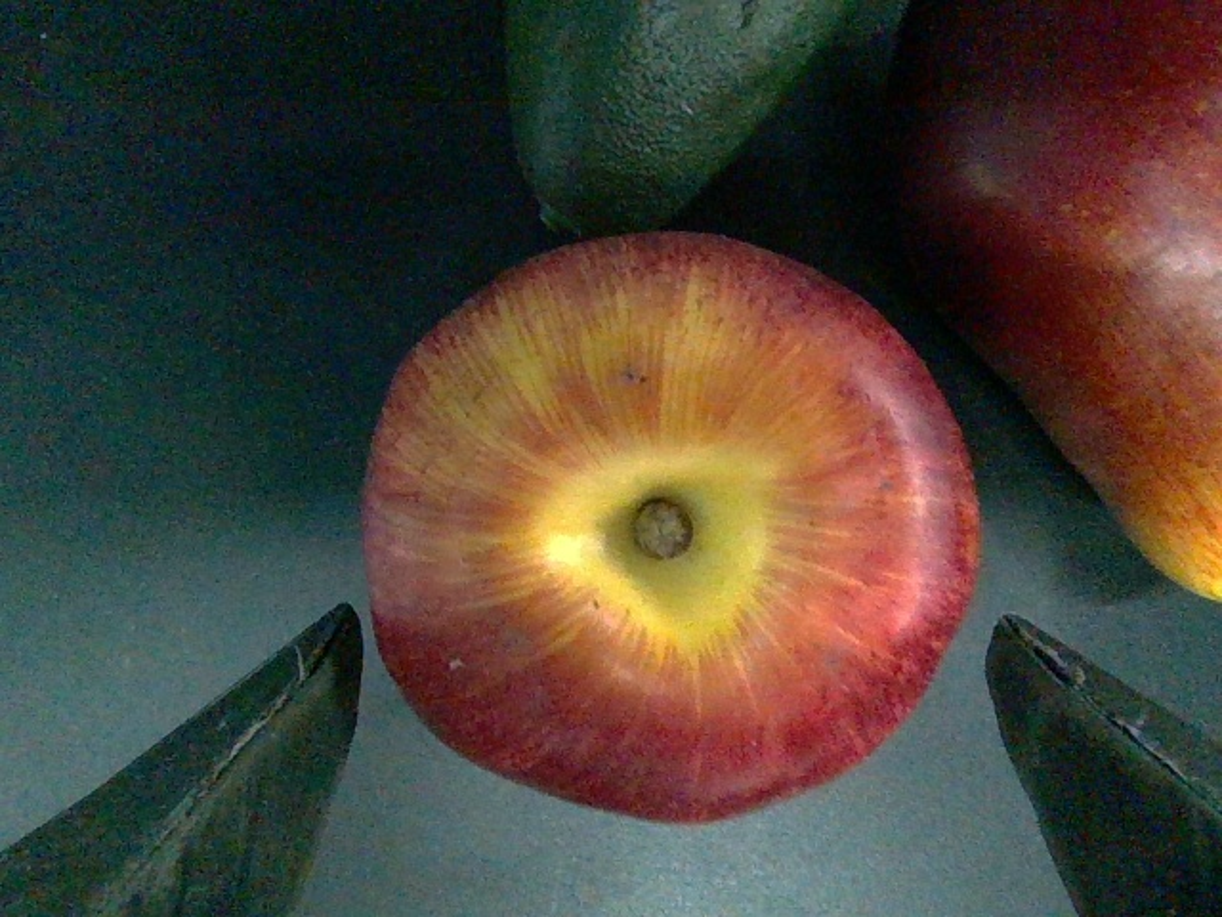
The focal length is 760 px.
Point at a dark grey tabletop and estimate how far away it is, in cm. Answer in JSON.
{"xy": [193, 287], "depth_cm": 13.7}
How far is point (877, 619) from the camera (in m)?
0.08
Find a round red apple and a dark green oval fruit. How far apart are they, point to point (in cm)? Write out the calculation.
Round red apple: pixel (669, 528), depth ~ 8.2 cm
Dark green oval fruit: pixel (650, 96), depth ~ 10.4 cm
Difference across the image ~ 5.7 cm
Depth difference = 10.4 - 8.2 = 2.2 cm
Straight-line distance = sqrt(difference across the image**2 + depth difference**2) = sqrt(5.7**2 + 2.2**2) = 6.1 cm
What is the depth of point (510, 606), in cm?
8.1
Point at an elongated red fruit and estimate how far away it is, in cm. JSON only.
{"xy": [1089, 251], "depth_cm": 10.5}
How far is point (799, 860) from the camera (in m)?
0.15
